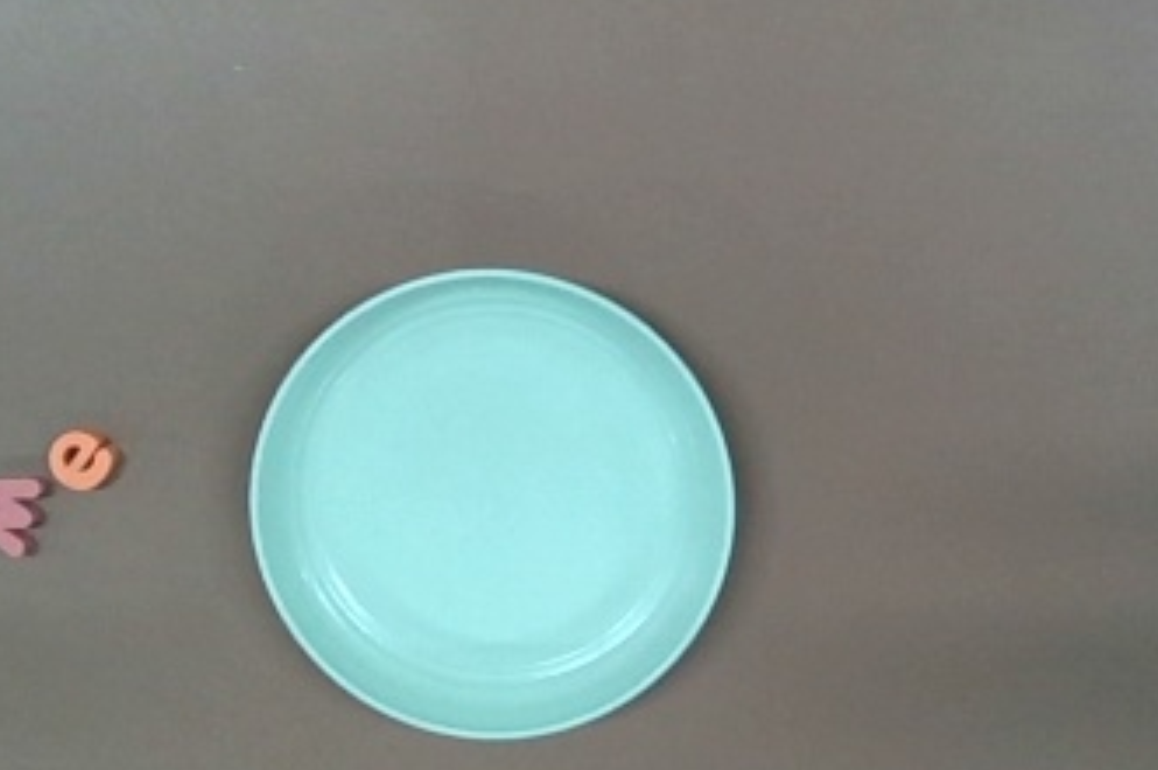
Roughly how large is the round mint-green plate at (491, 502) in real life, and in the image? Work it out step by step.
Actual size ~ 19.9 cm
Edge pixels: (250, 504), (732, 504)
Apparent size = 732 - 250 = 482 px
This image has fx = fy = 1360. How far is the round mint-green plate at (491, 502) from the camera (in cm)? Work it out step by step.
Depth = focal length * actual size / apparent size = 1360 * 19.9 / 482 = 56.1 cm
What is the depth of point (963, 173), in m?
0.560
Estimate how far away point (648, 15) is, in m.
0.552
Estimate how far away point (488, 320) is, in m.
0.562
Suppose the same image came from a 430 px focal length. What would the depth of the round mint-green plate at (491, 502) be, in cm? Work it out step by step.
Depth = focal length * actual size / apparent size = 430 * 19.9 / 482 = 17.8 cm
